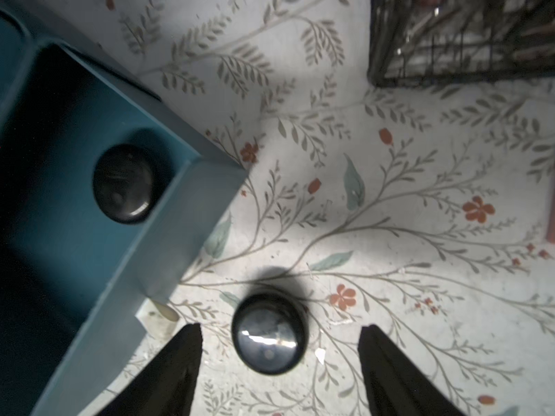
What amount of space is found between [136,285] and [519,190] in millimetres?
204

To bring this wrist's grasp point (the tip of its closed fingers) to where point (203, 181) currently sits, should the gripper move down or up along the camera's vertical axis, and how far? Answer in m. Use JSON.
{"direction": "up", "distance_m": 0.060}

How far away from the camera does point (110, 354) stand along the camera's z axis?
13.9 centimetres

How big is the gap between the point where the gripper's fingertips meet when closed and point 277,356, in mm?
52

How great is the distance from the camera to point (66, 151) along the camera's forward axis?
181 mm

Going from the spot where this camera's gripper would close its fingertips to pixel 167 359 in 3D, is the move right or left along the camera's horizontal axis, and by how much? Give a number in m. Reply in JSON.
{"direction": "left", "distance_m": 0.037}

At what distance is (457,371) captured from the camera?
0.444ft

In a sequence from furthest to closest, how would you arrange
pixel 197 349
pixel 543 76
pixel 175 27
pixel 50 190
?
pixel 50 190
pixel 175 27
pixel 543 76
pixel 197 349

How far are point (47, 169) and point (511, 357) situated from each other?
333mm

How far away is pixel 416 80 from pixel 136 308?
196 mm

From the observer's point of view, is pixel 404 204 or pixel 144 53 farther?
pixel 144 53

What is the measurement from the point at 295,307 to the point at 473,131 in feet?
0.451

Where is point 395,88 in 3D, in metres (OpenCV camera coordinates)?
(0.070, -0.066, 0.134)

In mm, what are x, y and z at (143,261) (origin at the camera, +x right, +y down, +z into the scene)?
(-58, 22, 103)

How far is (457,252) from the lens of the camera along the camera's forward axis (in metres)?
0.132

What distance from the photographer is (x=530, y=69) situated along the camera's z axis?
0.117 meters

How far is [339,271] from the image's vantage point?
0.482ft

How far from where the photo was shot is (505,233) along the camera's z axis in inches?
4.97

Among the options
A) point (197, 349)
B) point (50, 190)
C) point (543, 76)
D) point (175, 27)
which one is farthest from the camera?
point (50, 190)

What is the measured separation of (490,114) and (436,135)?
0.094ft

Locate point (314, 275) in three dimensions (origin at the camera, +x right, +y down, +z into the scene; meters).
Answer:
(0.024, 0.040, 0.151)

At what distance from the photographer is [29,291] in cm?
19.2

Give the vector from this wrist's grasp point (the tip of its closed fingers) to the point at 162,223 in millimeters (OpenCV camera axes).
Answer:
(-50, -43, 2)

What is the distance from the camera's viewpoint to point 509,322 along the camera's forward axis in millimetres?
128

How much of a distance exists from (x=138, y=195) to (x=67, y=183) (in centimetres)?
8.2

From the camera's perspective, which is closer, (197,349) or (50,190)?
(197,349)
